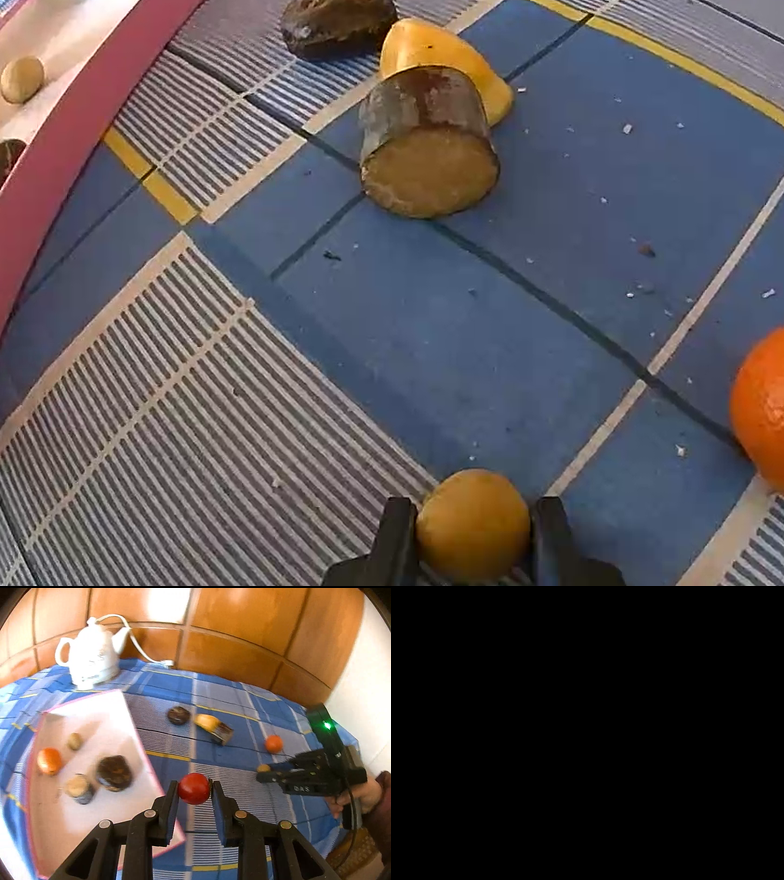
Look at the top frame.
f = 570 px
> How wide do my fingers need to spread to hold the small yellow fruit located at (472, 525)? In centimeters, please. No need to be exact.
2 centimeters
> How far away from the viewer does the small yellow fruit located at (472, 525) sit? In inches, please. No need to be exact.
4 inches
